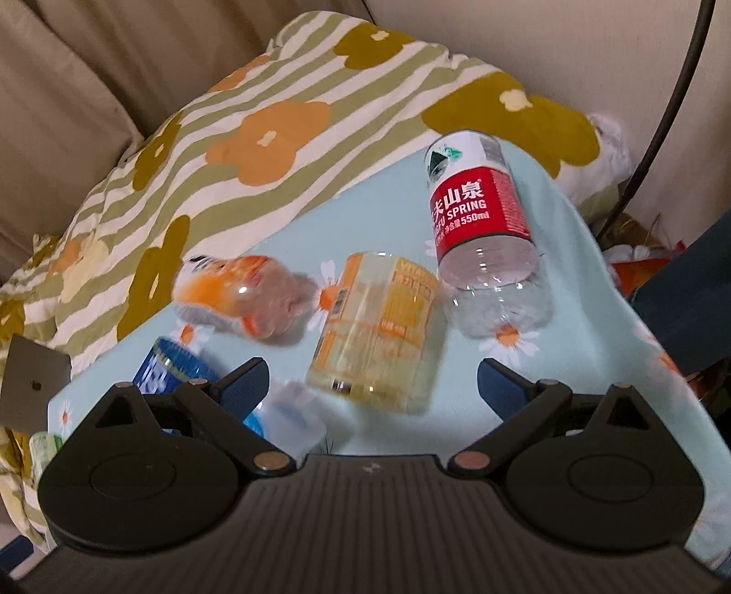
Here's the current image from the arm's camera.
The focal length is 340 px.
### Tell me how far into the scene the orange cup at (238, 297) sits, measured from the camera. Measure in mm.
Approximately 210 mm.

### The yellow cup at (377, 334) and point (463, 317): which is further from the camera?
I'd go with point (463, 317).

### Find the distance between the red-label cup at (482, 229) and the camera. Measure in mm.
The red-label cup at (482, 229) sits about 171 mm away.

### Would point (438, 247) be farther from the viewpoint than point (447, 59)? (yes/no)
no

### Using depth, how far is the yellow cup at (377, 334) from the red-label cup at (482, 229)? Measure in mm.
They're about 77 mm apart.

